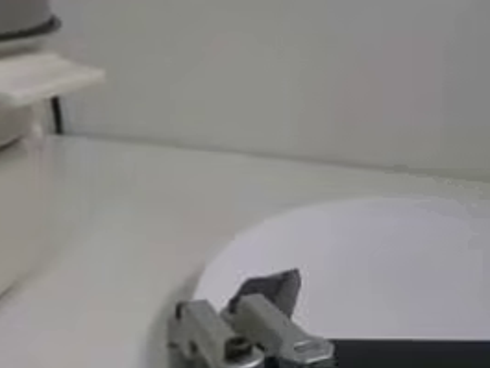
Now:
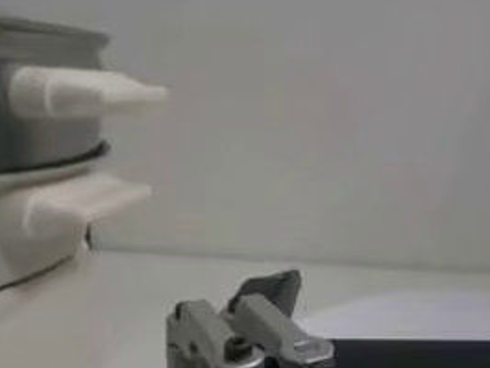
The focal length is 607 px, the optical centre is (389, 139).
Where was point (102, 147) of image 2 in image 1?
[53, 22]
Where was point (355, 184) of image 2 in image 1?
[339, 80]
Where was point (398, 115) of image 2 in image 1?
[387, 9]
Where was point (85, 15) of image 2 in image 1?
out of view
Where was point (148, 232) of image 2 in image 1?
[121, 119]
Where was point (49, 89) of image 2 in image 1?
out of view
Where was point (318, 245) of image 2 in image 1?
[298, 141]
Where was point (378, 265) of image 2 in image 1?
[358, 165]
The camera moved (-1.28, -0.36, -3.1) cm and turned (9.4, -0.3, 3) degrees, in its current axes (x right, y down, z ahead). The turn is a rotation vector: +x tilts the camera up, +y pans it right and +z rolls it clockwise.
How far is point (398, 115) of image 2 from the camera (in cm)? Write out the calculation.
Match in image 1: (387, 9)
Lens distortion: small
Corrected for the turn = (387, 9) rotated by (-9.4, 0.3, -3) degrees = (386, 111)
Parallax in x = 386 - 398 = -12 px
Pixels from centre = 386 - 389 = -3 px
Depth = (focal length * move right - pixels from centre * move ahead) / parallax = (607 * (-1.28) - (-3) * (-3.1)) / (-12) = (-776.96 - 9.3) / (-12) = -786.26 / (-12) = 65.5 cm
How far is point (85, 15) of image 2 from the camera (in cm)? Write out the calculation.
Match in image 1: out of view, so can't triangulate
Depth: about 63.2 cm
